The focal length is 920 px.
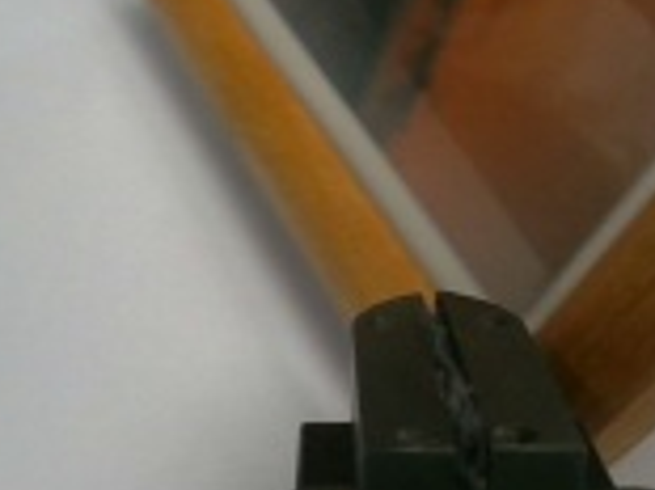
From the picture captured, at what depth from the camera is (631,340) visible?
0.08m

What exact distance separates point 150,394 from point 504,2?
2.76 inches

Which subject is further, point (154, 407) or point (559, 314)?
point (154, 407)

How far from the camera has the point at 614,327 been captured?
0.09 metres

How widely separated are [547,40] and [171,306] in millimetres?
69

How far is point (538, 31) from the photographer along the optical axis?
0.313 feet

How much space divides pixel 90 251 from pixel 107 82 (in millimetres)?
36

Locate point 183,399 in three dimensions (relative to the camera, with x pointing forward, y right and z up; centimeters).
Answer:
(12.8, -2.0, -2.2)

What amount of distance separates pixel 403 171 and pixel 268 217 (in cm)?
3.9

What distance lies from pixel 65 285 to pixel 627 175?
0.283 ft

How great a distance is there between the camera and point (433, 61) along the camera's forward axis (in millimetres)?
120

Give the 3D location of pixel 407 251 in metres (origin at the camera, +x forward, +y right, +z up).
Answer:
(0.109, 0.010, -0.001)

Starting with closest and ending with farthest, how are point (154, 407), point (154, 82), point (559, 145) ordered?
point (559, 145) → point (154, 407) → point (154, 82)

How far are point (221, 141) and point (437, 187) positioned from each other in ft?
0.20

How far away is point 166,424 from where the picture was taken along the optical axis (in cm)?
12.6

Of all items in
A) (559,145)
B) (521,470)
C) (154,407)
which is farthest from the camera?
(154,407)

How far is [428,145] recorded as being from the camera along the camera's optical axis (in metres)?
0.11

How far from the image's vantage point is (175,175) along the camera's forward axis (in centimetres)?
15.1

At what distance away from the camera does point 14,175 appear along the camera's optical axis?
0.500 ft

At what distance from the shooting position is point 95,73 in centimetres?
16.6

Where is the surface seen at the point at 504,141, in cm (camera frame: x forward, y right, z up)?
(10.1, 1.9, 1.1)

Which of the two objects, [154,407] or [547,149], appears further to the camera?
[154,407]

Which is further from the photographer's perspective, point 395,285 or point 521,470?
point 395,285
